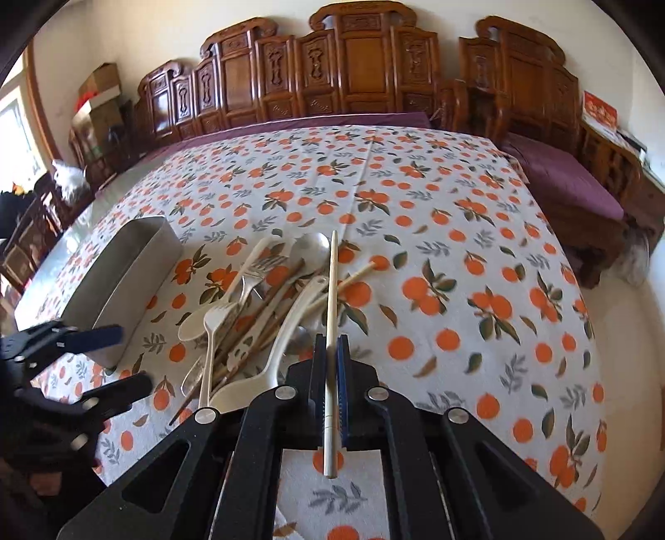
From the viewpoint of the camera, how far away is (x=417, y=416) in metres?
0.067

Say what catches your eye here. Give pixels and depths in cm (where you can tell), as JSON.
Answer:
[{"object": "tray", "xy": [121, 287], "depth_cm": 21.1}, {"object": "pale chopstick", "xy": [331, 332]}]

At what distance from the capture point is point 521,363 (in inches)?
6.50

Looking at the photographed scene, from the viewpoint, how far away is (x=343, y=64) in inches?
35.31

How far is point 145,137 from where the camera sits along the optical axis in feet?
4.471

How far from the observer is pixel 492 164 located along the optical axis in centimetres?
38.9

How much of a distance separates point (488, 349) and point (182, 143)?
5.825ft

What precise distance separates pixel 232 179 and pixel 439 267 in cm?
39.7

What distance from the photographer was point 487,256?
245 millimetres

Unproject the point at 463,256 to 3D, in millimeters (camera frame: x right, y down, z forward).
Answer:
(142, -25, 248)

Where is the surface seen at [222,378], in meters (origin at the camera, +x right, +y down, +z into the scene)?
(-0.091, 0.083, 0.192)

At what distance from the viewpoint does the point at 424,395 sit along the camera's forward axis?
16.7cm

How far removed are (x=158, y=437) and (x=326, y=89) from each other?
1.370m

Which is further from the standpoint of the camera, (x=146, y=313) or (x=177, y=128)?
(x=177, y=128)

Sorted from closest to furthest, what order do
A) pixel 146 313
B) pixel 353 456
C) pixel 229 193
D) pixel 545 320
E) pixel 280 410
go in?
pixel 280 410 < pixel 353 456 < pixel 545 320 < pixel 146 313 < pixel 229 193

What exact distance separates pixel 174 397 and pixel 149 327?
0.322 feet

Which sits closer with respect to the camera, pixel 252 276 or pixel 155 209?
pixel 252 276

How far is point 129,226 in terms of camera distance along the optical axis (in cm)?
30.2
